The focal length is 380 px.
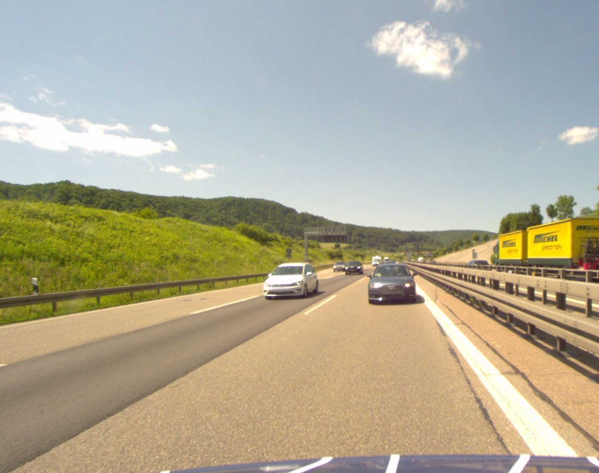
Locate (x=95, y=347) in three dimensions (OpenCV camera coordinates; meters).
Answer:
(-4.20, 2.47, 9.61)

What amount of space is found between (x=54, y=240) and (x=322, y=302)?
16.2 meters

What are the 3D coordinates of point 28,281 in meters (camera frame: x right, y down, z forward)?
(-10.69, 2.02, 19.25)

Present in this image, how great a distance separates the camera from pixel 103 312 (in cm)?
1720

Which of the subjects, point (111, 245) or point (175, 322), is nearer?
point (175, 322)

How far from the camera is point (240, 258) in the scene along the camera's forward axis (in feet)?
150

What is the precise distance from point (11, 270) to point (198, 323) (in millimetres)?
11758

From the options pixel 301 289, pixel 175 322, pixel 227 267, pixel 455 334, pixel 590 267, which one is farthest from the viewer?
pixel 227 267

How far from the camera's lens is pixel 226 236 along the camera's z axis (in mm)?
54555

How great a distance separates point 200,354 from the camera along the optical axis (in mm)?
7872

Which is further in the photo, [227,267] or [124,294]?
[227,267]

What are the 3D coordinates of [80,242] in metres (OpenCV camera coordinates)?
(-11.95, 0.53, 26.15)

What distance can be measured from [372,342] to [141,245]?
26621 mm

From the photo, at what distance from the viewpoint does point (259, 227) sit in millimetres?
73713

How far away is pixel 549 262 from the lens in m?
23.6

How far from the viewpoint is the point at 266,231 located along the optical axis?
7634cm

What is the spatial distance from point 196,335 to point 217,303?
8142mm

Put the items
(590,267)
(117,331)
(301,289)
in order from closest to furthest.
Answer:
1. (117,331)
2. (301,289)
3. (590,267)

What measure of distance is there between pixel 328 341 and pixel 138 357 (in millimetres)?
3507

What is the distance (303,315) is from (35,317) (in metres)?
8.84

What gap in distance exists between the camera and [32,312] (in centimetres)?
1544

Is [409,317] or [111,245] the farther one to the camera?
[111,245]

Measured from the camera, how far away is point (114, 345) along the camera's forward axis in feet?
31.4
